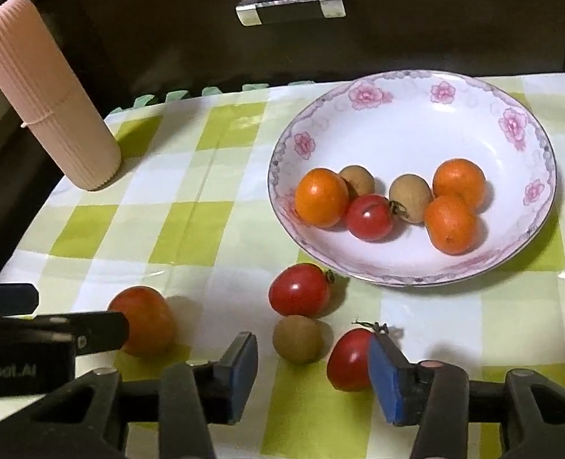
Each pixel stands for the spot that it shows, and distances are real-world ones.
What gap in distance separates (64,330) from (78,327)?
0.019 m

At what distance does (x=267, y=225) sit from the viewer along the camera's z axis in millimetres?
291

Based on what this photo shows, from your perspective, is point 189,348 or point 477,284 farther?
point 189,348

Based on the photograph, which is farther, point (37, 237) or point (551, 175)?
point (37, 237)

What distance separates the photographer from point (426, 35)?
0.306 m

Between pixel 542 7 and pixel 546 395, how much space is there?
308 mm

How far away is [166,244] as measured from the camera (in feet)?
1.002

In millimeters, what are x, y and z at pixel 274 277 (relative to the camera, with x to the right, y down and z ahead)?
(-5, 30, 264)

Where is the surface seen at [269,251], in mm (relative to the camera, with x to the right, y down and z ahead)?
(-8, 14, 278)

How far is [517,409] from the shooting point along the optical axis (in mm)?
67

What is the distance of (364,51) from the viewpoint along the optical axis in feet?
1.103

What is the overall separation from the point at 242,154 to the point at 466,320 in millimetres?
217

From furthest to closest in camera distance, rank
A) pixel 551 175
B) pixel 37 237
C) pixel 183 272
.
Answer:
pixel 37 237 > pixel 183 272 > pixel 551 175

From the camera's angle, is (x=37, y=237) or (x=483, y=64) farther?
(x=37, y=237)

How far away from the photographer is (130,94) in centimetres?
45.2

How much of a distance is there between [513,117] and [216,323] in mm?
240

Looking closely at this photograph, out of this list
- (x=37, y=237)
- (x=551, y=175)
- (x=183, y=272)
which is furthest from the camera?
(x=37, y=237)

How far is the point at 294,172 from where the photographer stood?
0.283m

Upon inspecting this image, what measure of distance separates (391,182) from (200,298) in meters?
0.148

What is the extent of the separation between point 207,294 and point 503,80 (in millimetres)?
290

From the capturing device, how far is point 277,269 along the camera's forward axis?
10.51 inches

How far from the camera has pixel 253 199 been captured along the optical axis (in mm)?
309

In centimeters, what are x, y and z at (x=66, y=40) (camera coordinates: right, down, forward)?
(-25.1, -21.8, 40.5)
